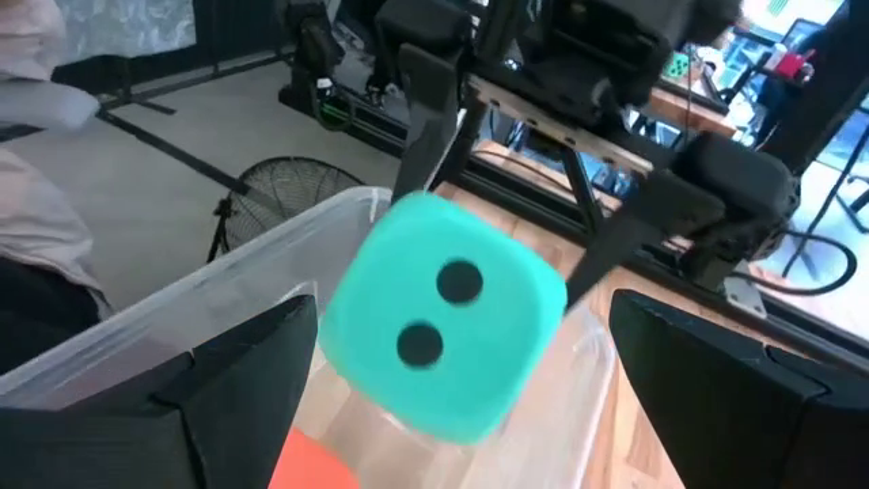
(1) How far is the teal die seen at (471, 313) from the end effector fingertips?
Solution: around 5.0 centimetres
